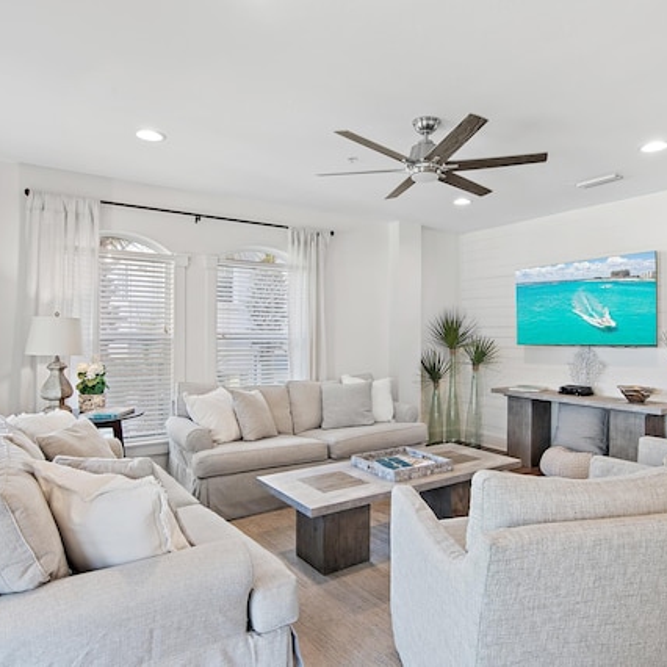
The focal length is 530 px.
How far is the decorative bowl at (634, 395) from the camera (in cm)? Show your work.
Opposite edges: (618, 389), (656, 389)
Actual span ≈ 33.1 cm
Span in the image = 656 - 618 = 38 px
Depth = focal length * actual span / span in the image = 530 * 33.1 / 38 = 461.7 cm
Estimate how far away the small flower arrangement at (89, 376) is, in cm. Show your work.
Opposite edges: (91, 362), (91, 395)
Actual span ≈ 24.5 cm
Span in the image = 395 - 362 = 33 px
Depth = focal length * actual span / span in the image = 530 * 24.5 / 33 = 393.5 cm
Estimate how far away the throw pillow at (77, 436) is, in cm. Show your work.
Opposite edges: (36, 440), (105, 437)
Actual span ≈ 35.6 cm
Span in the image = sqrt((105 - 36)^2 + (440 - 437)^2) = 69 px
Depth = focal length * actual span / span in the image = 530 * 35.6 / 69 = 273.4 cm
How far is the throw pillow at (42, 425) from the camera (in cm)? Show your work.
Opposite edges: (10, 425), (76, 417)
Actual span ≈ 37.5 cm
Span in the image = sqrt((76 - 10)^2 + (425 - 417)^2) = 66 px
Depth = focal length * actual span / span in the image = 530 * 37.5 / 66 = 301.1 cm
